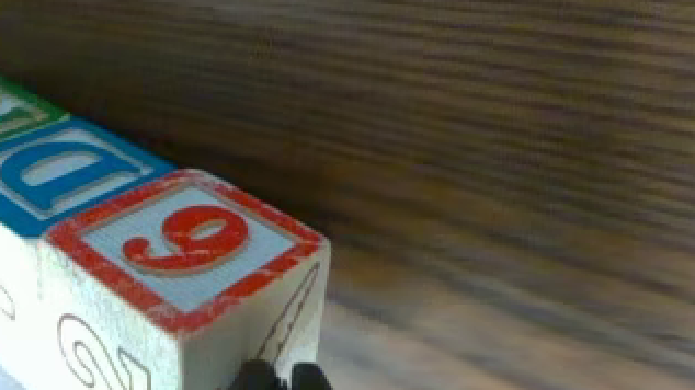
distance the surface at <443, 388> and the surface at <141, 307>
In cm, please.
5
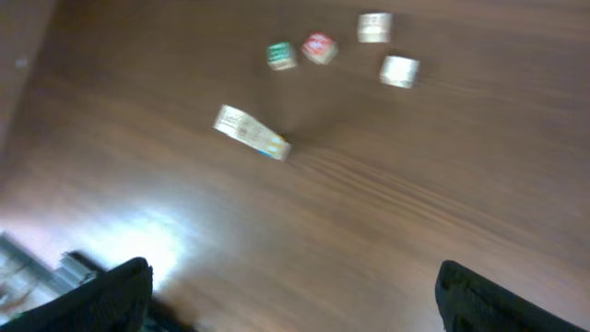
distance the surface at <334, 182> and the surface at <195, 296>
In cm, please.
30
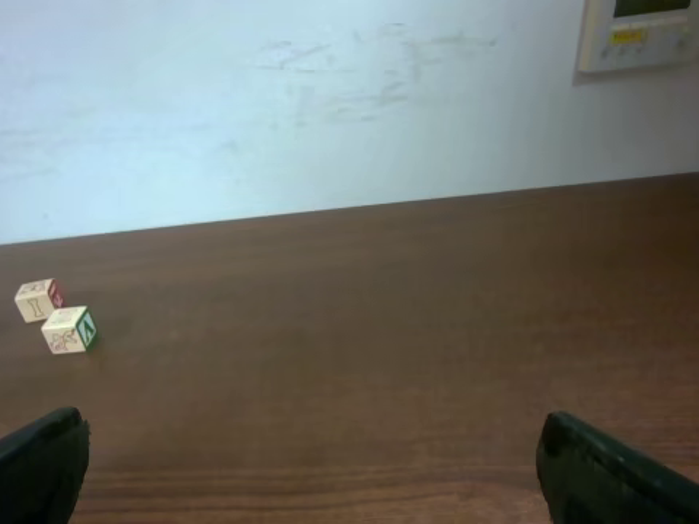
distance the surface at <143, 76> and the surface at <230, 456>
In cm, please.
44
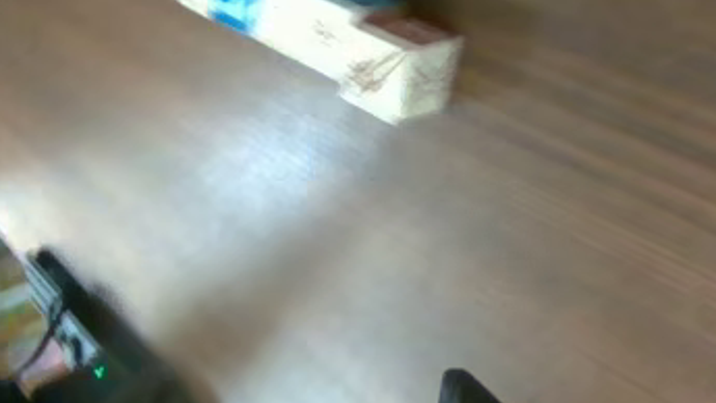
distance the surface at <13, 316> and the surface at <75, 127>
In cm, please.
183
